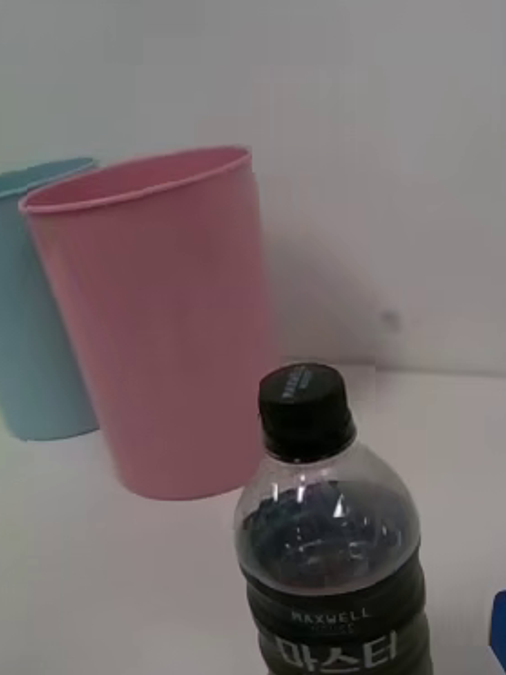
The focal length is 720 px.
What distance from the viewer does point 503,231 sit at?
0.560 meters

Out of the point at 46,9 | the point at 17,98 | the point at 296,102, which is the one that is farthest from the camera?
the point at 17,98

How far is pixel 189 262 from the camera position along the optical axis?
17.76 inches

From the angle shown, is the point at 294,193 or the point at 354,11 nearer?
the point at 354,11

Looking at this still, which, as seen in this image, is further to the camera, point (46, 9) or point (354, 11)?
point (46, 9)

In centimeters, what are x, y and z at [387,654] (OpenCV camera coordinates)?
(4.8, 11.4, 24.7)

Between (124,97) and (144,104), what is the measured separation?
0.072 feet

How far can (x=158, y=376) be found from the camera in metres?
0.475

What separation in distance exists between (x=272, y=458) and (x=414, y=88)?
1.291ft

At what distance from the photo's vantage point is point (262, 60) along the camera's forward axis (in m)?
0.595

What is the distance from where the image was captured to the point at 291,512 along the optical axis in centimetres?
23.9

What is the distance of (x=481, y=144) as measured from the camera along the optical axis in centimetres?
54.4

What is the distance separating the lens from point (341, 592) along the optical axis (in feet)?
0.761

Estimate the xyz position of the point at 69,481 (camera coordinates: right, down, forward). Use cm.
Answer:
(-14.9, 11.8, 56.7)

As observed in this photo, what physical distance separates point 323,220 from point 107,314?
240 millimetres

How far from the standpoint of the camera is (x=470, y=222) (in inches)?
22.38

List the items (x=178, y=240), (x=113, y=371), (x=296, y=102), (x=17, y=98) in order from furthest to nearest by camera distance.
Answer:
(x=17, y=98), (x=296, y=102), (x=113, y=371), (x=178, y=240)

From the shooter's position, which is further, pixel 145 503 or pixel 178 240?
pixel 145 503

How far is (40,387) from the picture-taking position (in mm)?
621

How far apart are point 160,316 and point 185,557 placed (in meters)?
0.156

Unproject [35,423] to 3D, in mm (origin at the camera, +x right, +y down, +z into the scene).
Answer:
(-198, 79, 639)

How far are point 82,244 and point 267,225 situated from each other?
243mm

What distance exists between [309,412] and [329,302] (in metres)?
0.433
